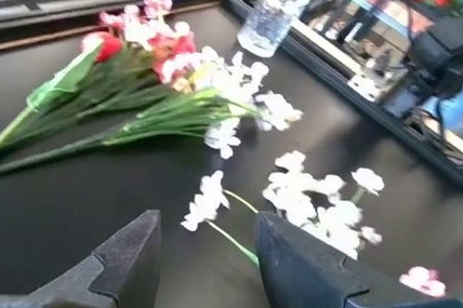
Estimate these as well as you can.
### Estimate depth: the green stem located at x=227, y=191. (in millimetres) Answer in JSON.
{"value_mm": 345}

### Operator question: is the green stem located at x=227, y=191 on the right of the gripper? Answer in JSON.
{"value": true}

